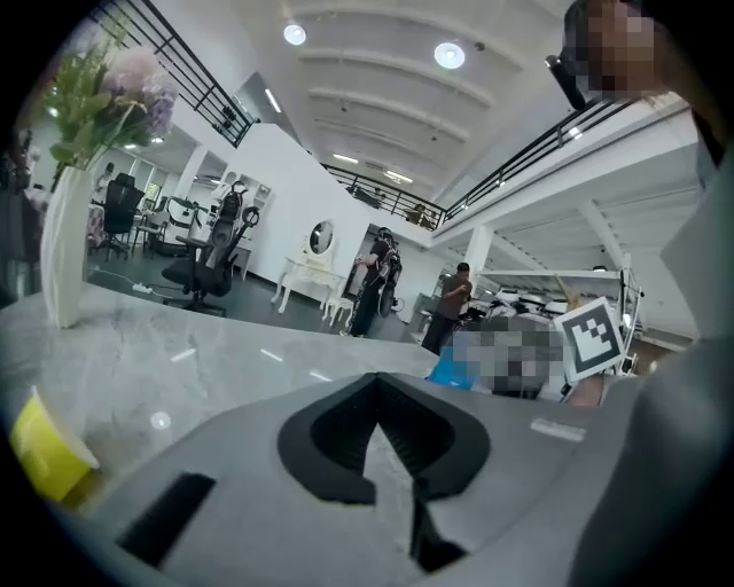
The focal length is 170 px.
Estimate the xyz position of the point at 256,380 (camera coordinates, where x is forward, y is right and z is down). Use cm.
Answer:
(21.9, -17.9, 14.1)

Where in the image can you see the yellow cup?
(46, 447)

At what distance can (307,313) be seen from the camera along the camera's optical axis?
8.651ft

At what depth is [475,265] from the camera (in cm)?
240.9

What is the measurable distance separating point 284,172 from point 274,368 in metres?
4.169

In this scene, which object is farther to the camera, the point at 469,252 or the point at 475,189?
the point at 475,189

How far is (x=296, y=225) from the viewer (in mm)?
3180

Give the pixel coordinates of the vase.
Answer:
(64, 253)

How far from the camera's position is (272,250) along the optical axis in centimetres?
320.5

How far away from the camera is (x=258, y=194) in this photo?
2841 mm

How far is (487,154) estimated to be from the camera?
11.205 ft

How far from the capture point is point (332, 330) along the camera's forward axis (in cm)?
235.0

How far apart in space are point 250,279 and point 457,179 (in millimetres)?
6328

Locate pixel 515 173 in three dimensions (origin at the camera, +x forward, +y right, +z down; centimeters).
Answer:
(203.5, 232.2, -187.8)

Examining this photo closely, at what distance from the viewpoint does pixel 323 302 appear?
3185 millimetres

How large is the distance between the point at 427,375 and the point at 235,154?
5.535 m

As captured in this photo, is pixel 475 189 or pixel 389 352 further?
pixel 475 189

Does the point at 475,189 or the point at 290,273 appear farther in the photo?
the point at 475,189

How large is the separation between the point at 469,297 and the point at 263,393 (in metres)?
2.313
